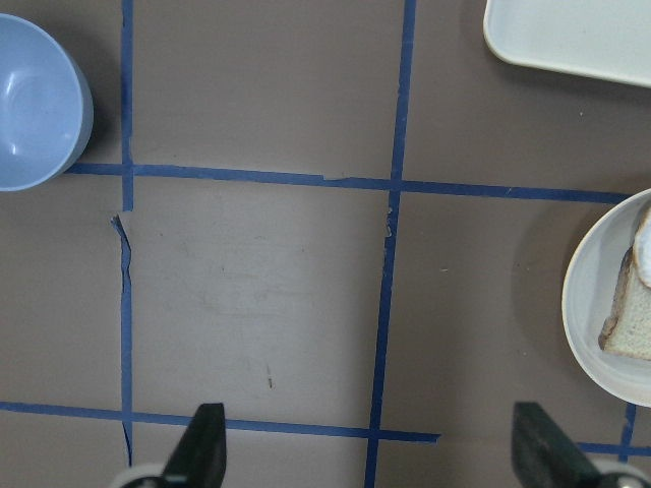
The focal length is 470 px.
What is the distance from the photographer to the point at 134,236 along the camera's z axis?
0.431m

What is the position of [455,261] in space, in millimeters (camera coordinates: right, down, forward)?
(115, 14, 428)

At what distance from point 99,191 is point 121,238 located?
0.151 feet

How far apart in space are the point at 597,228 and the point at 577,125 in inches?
3.59

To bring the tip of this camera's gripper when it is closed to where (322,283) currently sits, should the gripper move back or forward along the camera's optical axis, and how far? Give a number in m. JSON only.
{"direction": "forward", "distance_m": 0.274}

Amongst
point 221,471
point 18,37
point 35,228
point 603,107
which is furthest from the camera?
point 35,228

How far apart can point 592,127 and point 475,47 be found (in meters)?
0.123

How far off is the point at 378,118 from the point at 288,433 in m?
0.308

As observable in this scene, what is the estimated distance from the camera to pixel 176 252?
17.04 inches

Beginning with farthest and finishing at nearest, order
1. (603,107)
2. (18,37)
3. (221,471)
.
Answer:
(603,107)
(18,37)
(221,471)

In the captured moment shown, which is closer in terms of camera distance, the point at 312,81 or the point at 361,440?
the point at 312,81

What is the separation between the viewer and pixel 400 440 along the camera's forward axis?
1.492ft

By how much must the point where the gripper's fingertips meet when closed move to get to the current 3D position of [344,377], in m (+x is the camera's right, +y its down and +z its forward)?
(0.003, 0.067, 0.287)

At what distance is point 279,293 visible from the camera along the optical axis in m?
0.436

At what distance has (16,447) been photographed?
1.529 ft

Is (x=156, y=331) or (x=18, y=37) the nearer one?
(x=18, y=37)

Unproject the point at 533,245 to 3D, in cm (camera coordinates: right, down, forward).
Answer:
(18.4, 0.0, 42.4)

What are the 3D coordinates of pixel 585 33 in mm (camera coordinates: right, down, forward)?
(215, -178, 393)

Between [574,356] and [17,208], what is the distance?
53.0cm

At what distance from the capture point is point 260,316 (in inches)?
17.32

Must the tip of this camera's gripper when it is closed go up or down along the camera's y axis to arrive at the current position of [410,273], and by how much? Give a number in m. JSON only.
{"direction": "up", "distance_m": 0.032}

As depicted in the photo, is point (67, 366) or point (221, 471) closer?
point (221, 471)

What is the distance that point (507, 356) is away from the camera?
0.440 meters

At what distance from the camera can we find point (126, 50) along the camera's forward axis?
40.7cm

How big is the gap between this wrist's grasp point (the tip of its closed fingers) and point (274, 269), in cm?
28.2

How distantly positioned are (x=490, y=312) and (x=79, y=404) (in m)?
0.402

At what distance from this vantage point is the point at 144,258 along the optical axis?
43.4 cm
